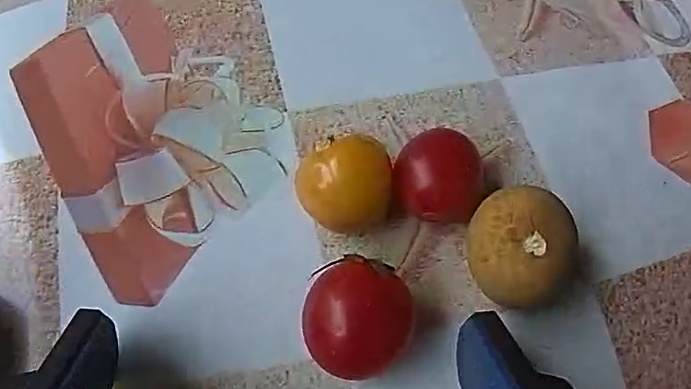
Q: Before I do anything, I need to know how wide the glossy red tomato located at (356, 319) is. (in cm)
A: Approx. 2.3 cm
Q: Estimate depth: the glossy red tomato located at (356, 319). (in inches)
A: Approx. 4.3 in
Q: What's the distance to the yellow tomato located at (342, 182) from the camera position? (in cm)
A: Approx. 12.5 cm
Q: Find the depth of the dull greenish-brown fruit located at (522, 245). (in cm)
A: Approx. 11.0 cm
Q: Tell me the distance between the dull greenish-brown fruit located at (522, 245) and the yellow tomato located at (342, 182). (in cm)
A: Approx. 4.0 cm
